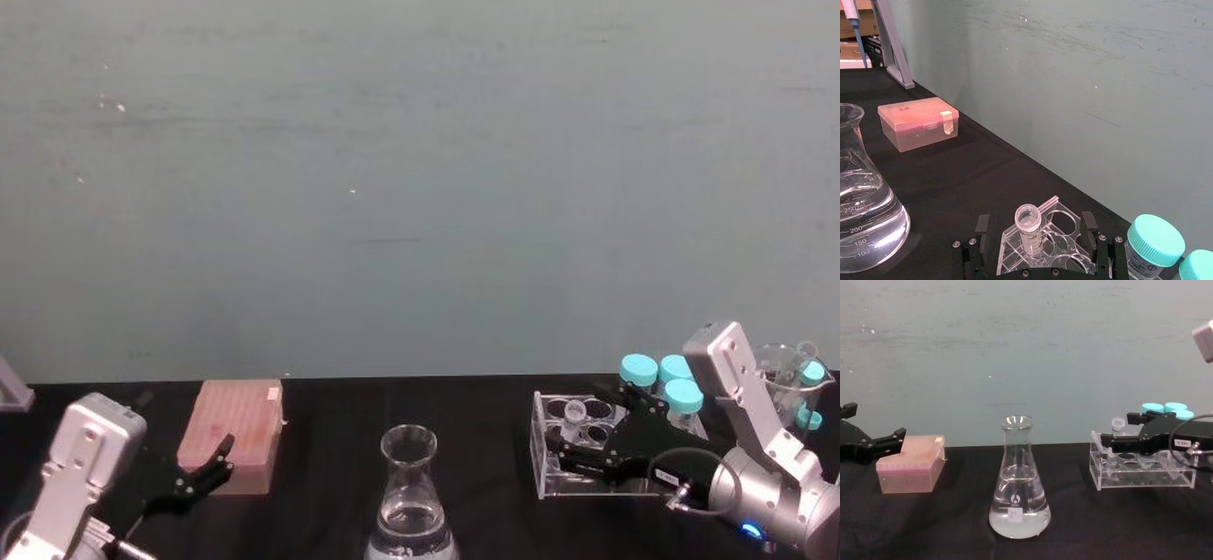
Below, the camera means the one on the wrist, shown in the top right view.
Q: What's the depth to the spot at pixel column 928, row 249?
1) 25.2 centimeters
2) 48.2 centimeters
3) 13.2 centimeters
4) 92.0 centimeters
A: 1
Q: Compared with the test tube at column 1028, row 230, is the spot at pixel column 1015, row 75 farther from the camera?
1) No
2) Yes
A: 2
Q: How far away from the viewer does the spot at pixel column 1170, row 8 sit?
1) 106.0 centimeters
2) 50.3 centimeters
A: 2
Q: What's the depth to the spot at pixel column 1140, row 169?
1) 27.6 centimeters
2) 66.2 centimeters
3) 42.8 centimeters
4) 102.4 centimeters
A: 2
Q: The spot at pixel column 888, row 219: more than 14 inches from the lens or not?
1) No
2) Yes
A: 1
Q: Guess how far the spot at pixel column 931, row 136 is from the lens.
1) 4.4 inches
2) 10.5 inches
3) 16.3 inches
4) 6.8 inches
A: 3
